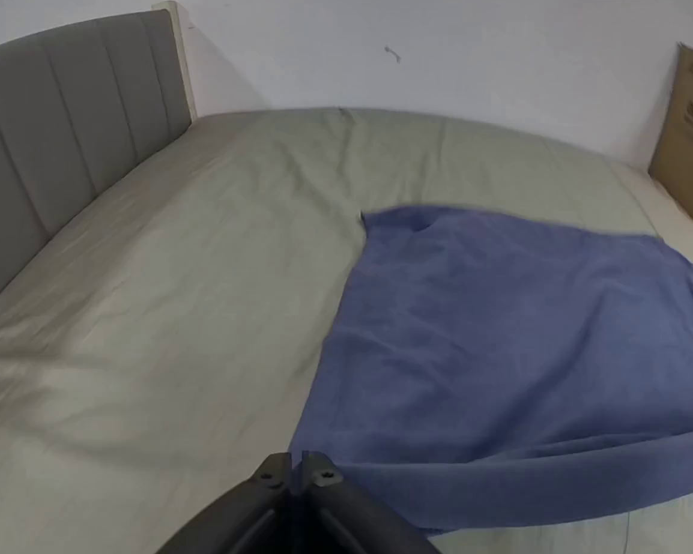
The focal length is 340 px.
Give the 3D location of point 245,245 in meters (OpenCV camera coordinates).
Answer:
(-0.117, -0.038, 0.390)

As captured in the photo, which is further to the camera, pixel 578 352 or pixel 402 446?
pixel 578 352

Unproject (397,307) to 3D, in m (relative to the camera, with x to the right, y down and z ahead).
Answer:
(0.047, 0.027, 0.312)

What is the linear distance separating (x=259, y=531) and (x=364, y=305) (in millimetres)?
256

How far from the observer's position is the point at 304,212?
0.45 metres

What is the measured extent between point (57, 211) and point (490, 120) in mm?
1061

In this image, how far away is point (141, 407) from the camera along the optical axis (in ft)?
0.75

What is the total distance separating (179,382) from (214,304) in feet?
0.30

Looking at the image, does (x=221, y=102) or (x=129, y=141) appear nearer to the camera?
(x=129, y=141)

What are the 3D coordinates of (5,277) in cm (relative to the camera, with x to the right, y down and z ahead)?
(-50.1, -1.8, 33.5)

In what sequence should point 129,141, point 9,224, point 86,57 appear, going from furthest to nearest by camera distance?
point 129,141 > point 86,57 > point 9,224

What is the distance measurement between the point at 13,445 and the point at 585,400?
52.0 centimetres

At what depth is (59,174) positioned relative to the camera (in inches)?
17.03

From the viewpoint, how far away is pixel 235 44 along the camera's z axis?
2.597ft

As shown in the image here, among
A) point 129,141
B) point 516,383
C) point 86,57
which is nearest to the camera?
point 516,383

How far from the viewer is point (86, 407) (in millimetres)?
219

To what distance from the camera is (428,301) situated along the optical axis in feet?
1.05

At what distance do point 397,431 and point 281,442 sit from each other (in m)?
0.08

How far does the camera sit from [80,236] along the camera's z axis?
42.3 cm

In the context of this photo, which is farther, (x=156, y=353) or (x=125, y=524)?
(x=156, y=353)

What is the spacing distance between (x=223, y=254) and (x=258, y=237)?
49 millimetres

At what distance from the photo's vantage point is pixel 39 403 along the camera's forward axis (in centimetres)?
21.3

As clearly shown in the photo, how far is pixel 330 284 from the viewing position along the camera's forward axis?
0.34 m
